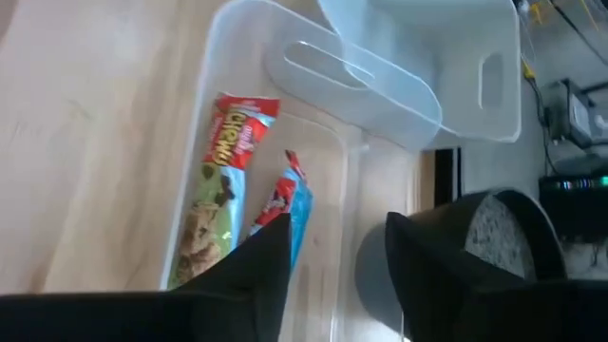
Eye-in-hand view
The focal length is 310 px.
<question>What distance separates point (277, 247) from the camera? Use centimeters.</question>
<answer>7.8</answer>
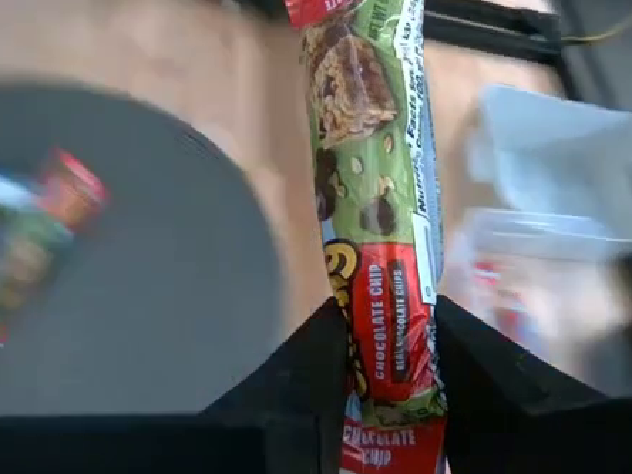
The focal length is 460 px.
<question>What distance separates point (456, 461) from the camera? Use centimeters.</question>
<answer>7.9</answer>
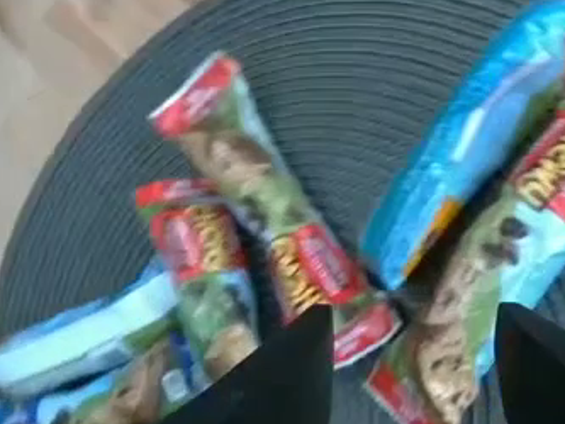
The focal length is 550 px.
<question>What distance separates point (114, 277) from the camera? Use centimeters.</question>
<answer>27.8</answer>
